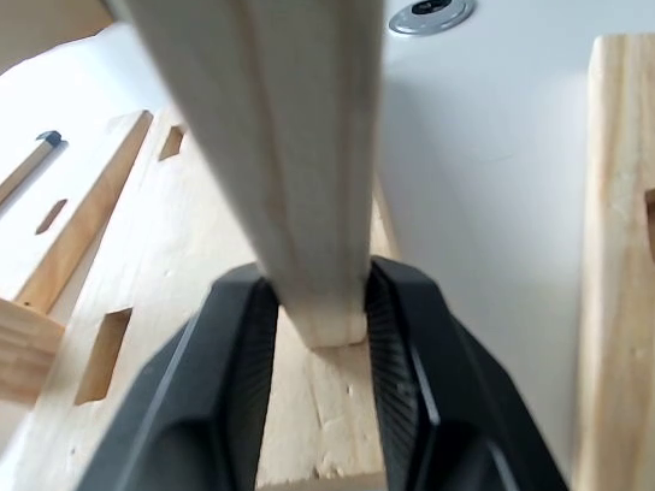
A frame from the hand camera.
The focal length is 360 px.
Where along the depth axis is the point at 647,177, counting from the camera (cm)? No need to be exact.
12 cm
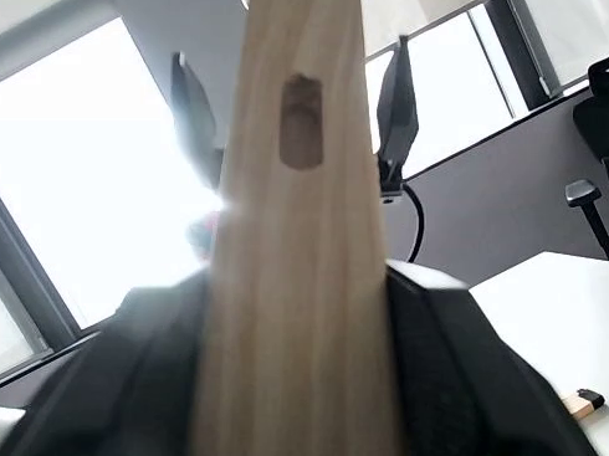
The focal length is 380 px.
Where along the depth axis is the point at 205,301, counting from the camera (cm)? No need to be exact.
8 cm
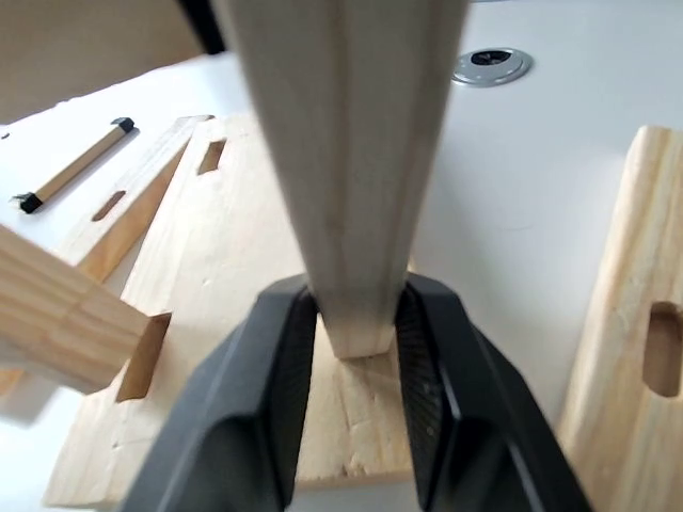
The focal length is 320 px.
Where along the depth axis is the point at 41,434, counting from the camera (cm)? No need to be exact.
14 cm
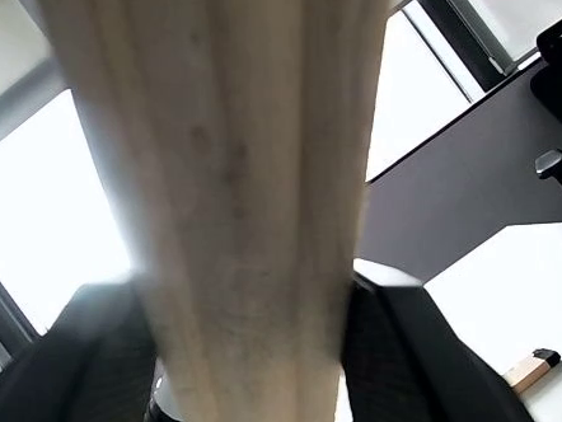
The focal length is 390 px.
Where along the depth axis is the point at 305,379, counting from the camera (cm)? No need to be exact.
9 cm
